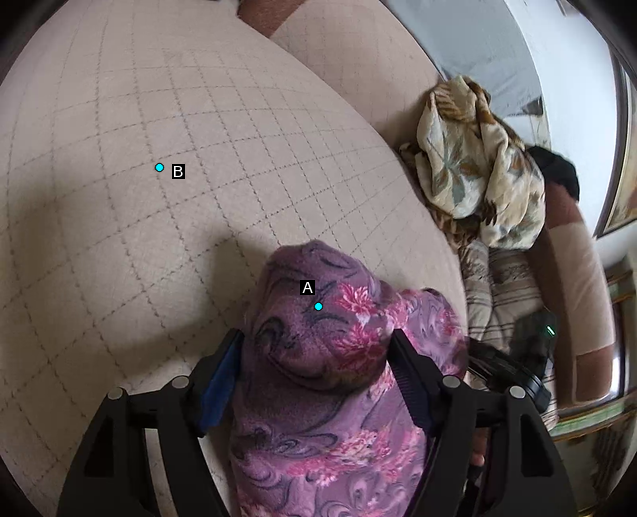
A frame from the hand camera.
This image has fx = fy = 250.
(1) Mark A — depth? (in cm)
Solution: 9.6
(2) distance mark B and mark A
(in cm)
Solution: 12.1
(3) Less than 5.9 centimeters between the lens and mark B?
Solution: no
